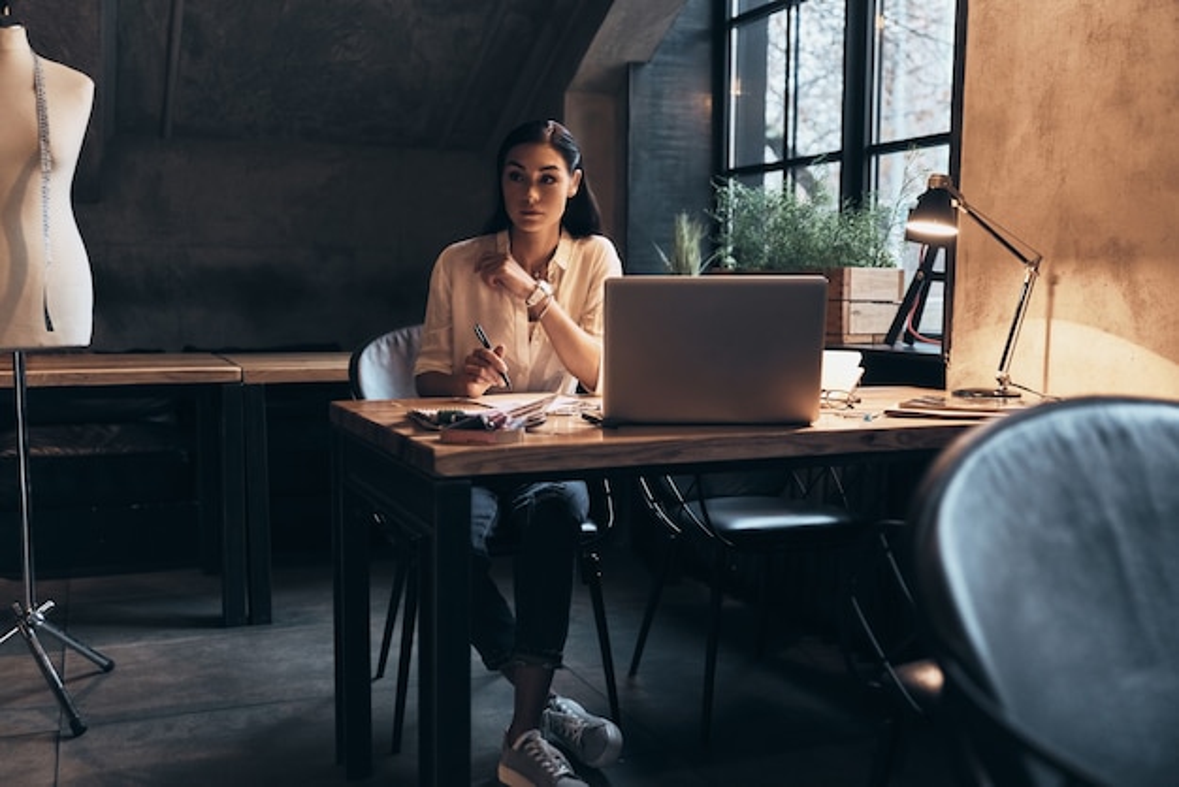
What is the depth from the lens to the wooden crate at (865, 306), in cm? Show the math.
Edges: (827, 291), (904, 291)
True size across the line of sight ≈ 23.6 cm
Size in pixels = 904 - 827 = 77 px
Focal length ≈ 1170 px
Distance from the camera = focal length * true size / size in pixels = 1170 * 23.6 / 77 = 358.6 cm
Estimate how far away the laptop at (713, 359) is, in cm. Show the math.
Edges: (603, 349), (823, 350)
True size across the line of sight ≈ 36.9 cm
Size in pixels = sqrt((823 - 603)^2 + (350 - 349)^2) = 220 px
Distance from the camera = focal length * true size / size in pixels = 1170 * 36.9 / 220 = 196.2 cm
